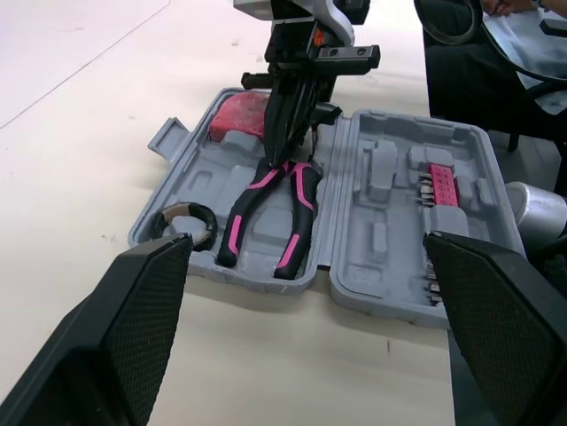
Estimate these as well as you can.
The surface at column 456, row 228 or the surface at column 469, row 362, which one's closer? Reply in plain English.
Of the surface at column 456, row 228 and the surface at column 469, row 362, the one nearer the lens is the surface at column 469, row 362.

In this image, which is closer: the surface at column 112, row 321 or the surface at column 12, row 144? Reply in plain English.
Depth-wise, of the surface at column 112, row 321 and the surface at column 12, row 144, the nearer is the surface at column 112, row 321.

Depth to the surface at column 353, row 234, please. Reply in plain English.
The surface at column 353, row 234 is at a depth of 9.3 inches.

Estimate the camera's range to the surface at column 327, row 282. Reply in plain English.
The depth of the surface at column 327, row 282 is 8.7 inches.

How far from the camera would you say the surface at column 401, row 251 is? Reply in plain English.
The camera sees the surface at column 401, row 251 at a depth of 9.1 inches.

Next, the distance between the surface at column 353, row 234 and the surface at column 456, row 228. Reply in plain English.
The distance from the surface at column 353, row 234 to the surface at column 456, row 228 is 2.7 inches.

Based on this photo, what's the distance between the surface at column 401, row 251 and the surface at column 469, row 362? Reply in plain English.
A straight line from the surface at column 401, row 251 to the surface at column 469, row 362 would be 6.1 inches long.

